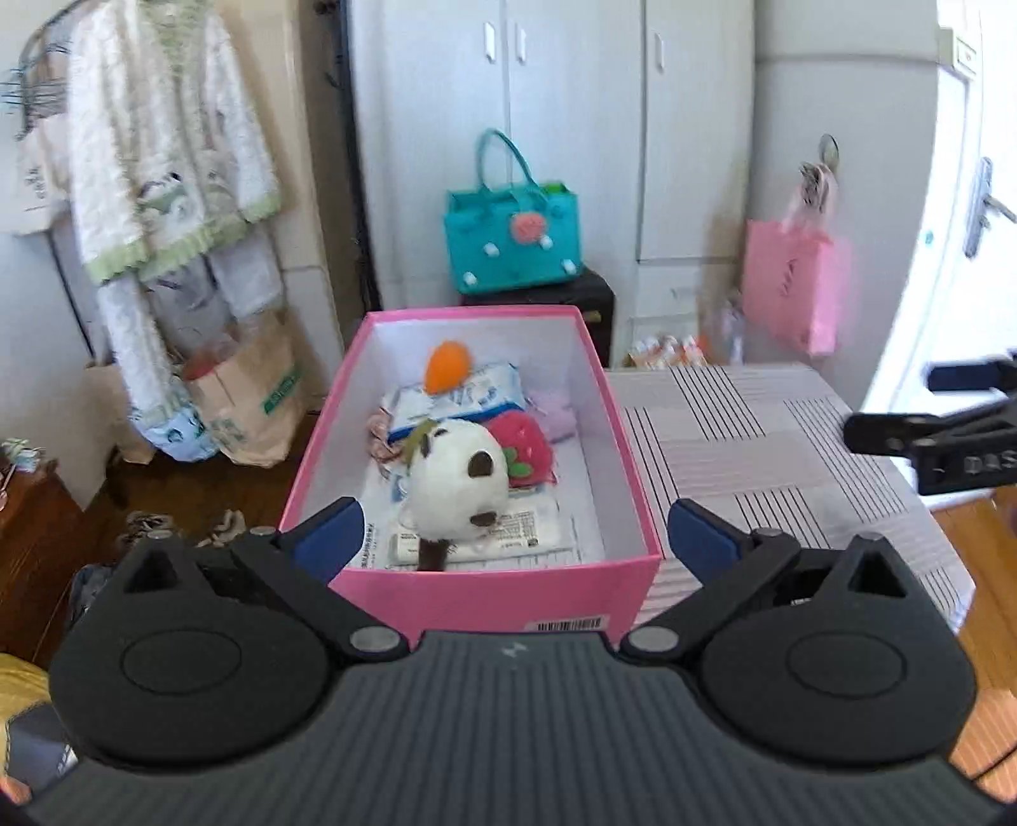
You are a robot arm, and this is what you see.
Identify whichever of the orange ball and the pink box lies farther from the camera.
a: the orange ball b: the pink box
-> a
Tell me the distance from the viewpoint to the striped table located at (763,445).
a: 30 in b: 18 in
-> b
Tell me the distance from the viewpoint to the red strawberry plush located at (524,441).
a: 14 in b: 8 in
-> a
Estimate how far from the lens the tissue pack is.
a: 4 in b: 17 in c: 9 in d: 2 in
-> b
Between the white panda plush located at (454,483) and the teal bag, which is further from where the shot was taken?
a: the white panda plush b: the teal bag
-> b
